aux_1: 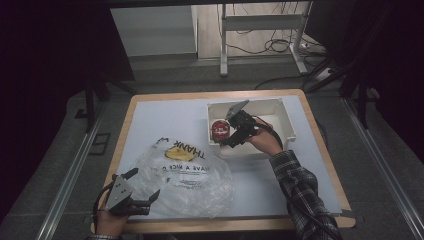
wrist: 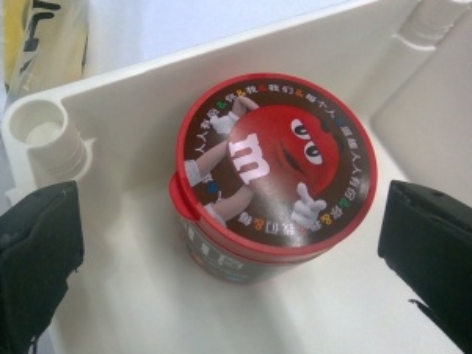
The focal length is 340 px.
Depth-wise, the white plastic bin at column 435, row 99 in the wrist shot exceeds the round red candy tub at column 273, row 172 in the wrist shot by 76 mm.
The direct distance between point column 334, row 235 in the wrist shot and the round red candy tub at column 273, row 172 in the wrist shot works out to 25 mm.
